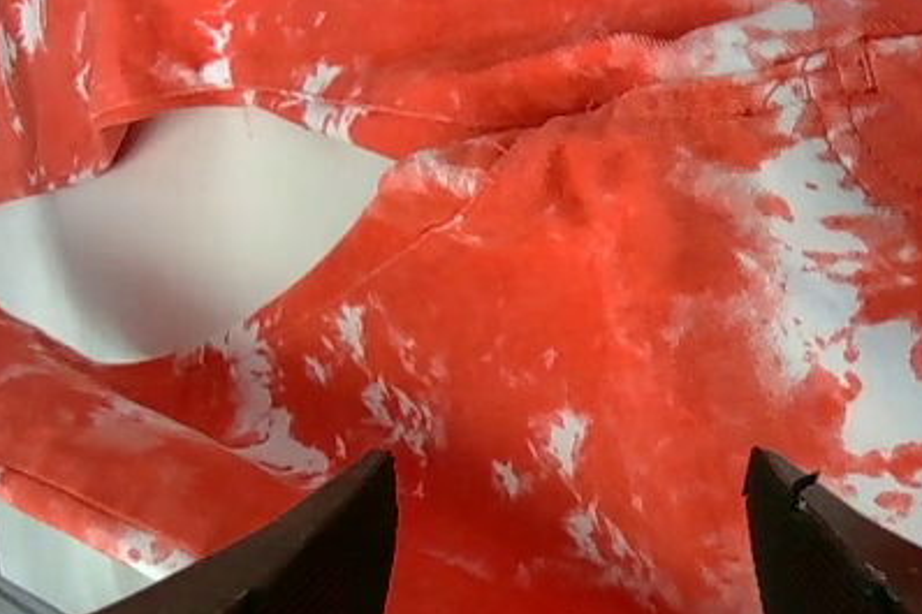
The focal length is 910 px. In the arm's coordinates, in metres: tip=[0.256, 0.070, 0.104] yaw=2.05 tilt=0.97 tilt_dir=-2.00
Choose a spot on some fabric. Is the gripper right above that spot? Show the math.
Fabric: at (865, 135)
Spot straight below the gripper: (811, 394)
Offset right in the image: about 0.014 m
Offset up in the image: about 0.057 m
Image right, in the arm's axes = (cos(yaw), sin(yaw)) = (cos(2.05), sin(2.05)) = (-0.461, 0.887)
Image up, in the arm's axes = (-sin(yaw), cos(yaw)) = (-0.887, -0.461)
Move = offset right * image right + offset up * image up = 0.014 * (-0.461, 0.887) + 0.057 * (-0.887, -0.461) = (-0.057, -0.014) m
Goal = tip + move = (0.256, 0.070) + (-0.057, -0.014) = (0.199, 0.056) m
Distance to move = sqrt((-0.057)^2 + (-0.014)^2) = 0.059 m
Lined up (within 0.02 m)? 0.059 >= 0.02, so no
